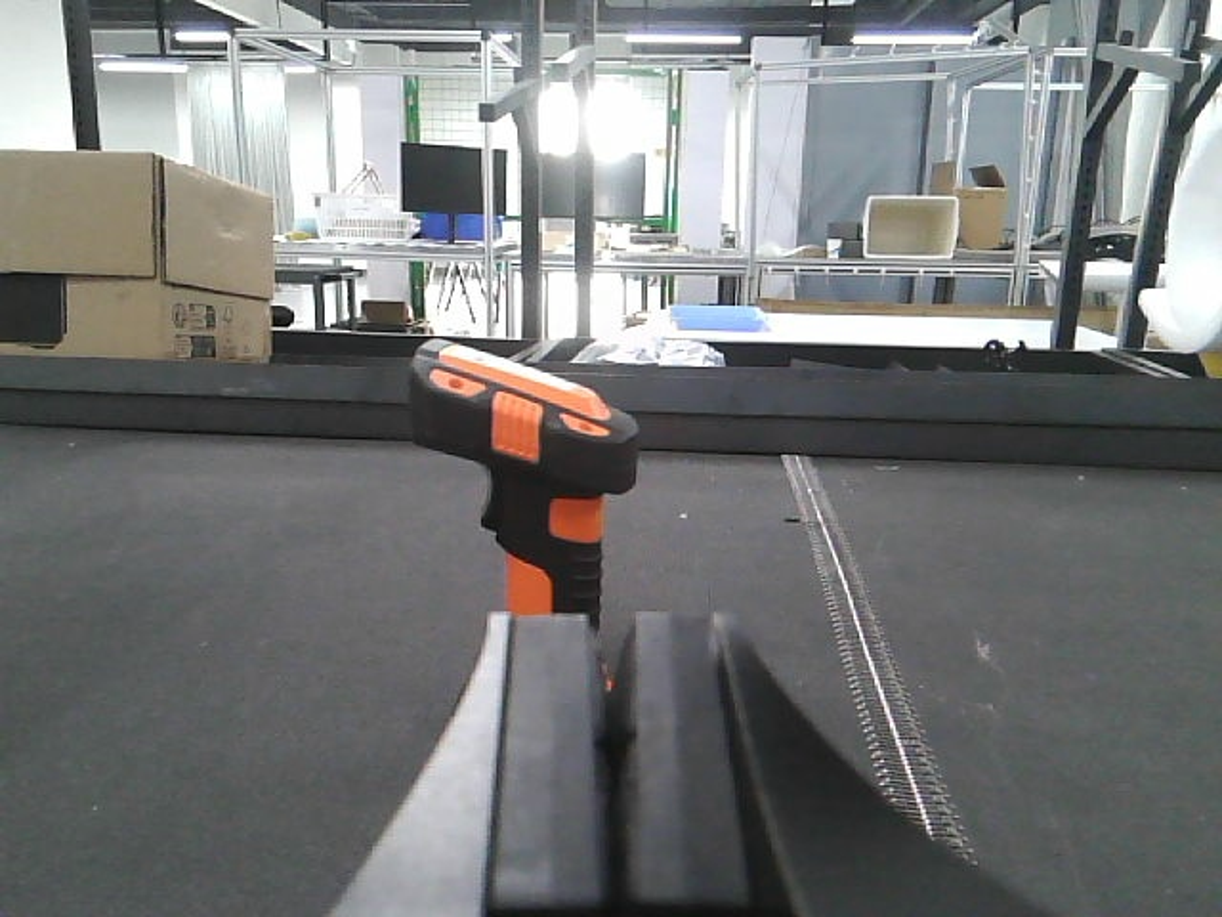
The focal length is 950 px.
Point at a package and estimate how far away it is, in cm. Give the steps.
Location: (134, 319)
Edge pixels: (26, 315), (270, 322)
Size in pixels = sqrt((270 - 26)**2 + (322 - 315)**2) = 244 px
True size ~ 28.8 cm
Depth = focal length * true size / size in pixels = 950 * 28.8 / 244 = 112.1 cm
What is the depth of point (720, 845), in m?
0.075
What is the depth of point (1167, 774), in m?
0.429
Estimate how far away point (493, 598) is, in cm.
61.0
